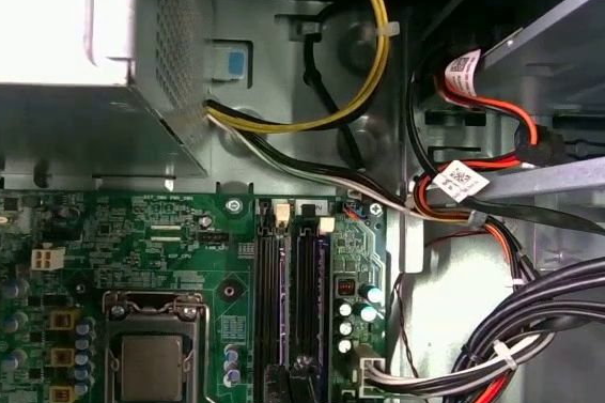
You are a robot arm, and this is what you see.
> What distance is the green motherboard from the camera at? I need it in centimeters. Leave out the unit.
21.1
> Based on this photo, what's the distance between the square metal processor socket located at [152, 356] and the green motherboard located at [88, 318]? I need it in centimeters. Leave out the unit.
3.8
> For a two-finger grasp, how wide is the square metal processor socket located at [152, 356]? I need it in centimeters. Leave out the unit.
3.0
